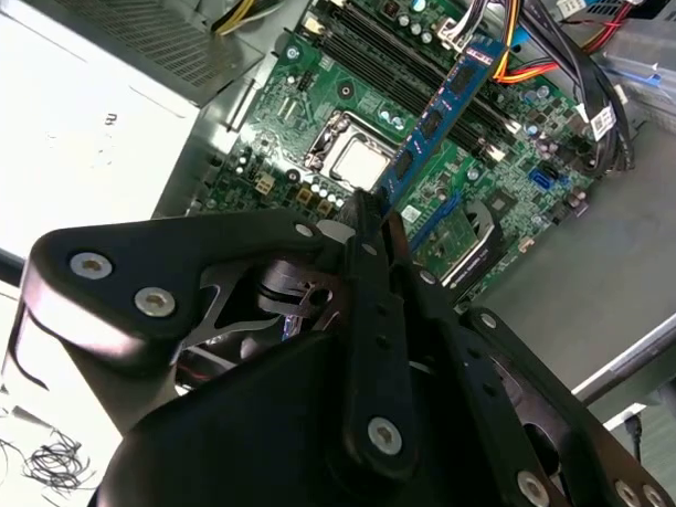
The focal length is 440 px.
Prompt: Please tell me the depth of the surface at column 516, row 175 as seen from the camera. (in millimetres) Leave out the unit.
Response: 327

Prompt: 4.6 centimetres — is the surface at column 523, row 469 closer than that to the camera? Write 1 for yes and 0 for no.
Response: 0

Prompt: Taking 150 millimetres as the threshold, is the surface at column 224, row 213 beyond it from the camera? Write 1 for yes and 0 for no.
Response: 0

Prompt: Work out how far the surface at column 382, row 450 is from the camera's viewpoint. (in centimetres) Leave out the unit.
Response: 6.2

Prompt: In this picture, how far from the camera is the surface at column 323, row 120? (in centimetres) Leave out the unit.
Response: 31.1

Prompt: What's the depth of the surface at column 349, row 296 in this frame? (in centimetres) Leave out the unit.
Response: 9.5

